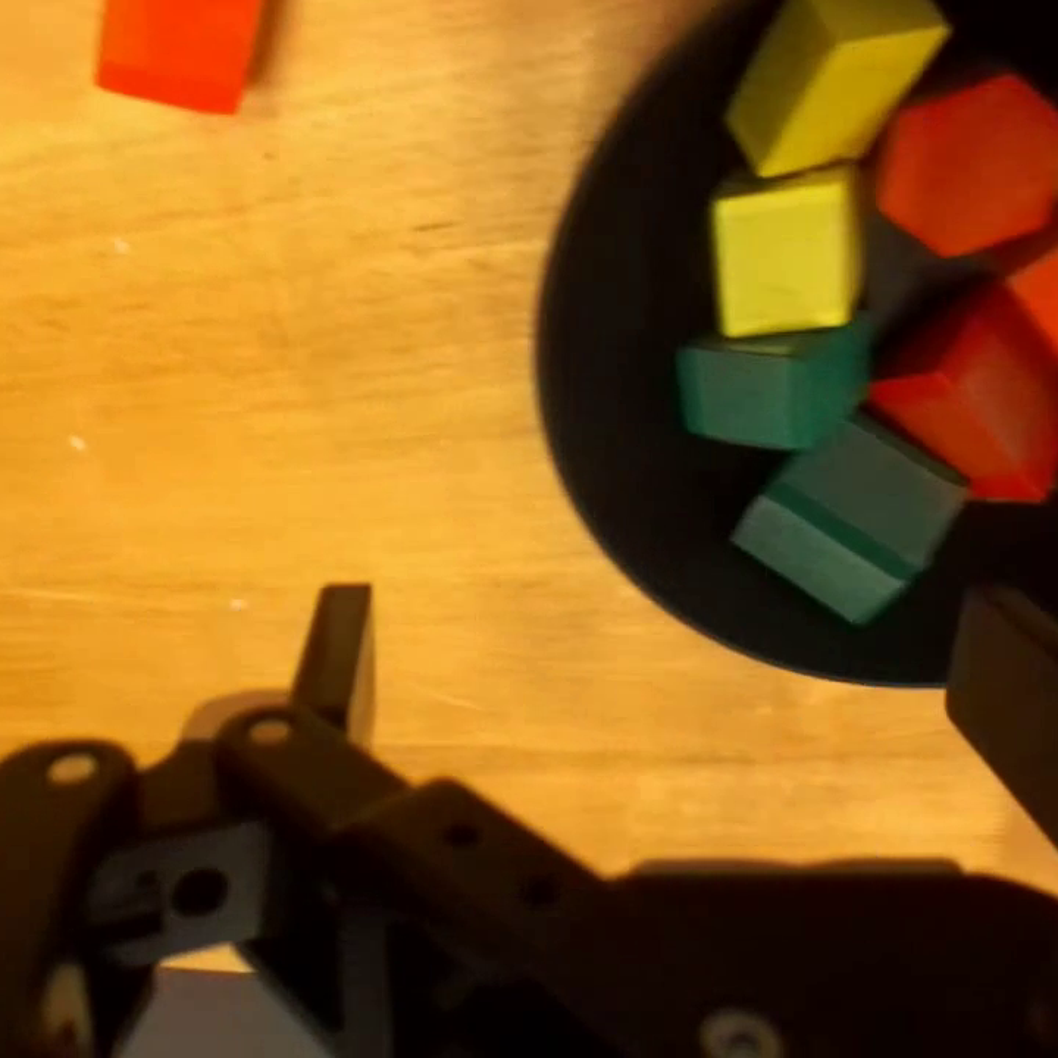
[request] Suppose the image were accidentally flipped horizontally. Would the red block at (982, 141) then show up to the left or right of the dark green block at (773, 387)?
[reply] left
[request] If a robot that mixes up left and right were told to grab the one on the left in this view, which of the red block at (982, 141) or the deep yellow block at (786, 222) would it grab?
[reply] the red block
